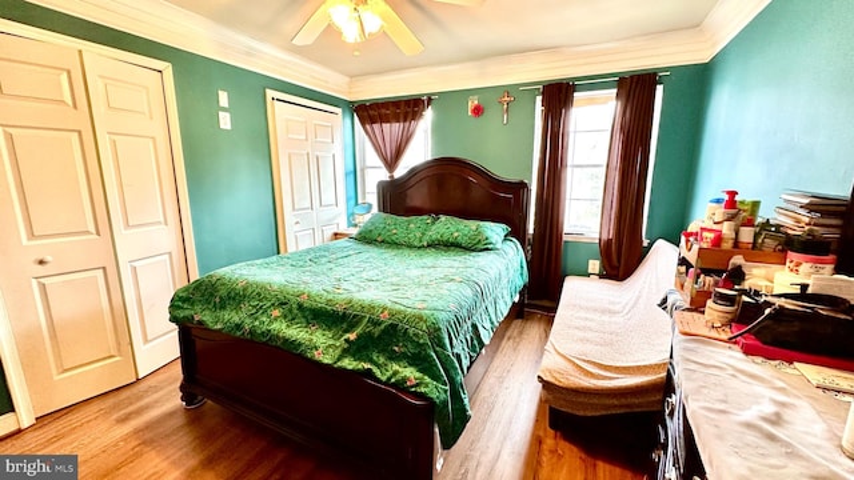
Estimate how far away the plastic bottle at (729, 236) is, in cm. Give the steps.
Opposite edges: (729, 220), (728, 249)
Physical size ≈ 10.2 cm
Apparent size = sqrt((729 - 728)^2 + (249 - 220)^2) = 29 px
Focal length ≈ 330 px
Distance from the camera = focal length * physical size / apparent size = 330 * 10.2 / 29 = 116.1 cm
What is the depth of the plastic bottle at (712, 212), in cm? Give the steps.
Opposite edges: (716, 197), (711, 225)
Physical size ≈ 10.9 cm
Apparent size = sqrt((716 - 711)^2 + (225 - 197)^2) = 28 px
Distance from the camera = focal length * physical size / apparent size = 330 * 10.9 / 28 = 128.5 cm
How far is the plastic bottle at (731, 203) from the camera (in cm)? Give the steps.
Opposite edges: (730, 189), (731, 220)
Physical size ≈ 11.1 cm
Apparent size = sqrt((731 - 730)^2 + (220 - 189)^2) = 31 px
Distance from the camera = focal length * physical size / apparent size = 330 * 11.1 / 31 = 118.2 cm
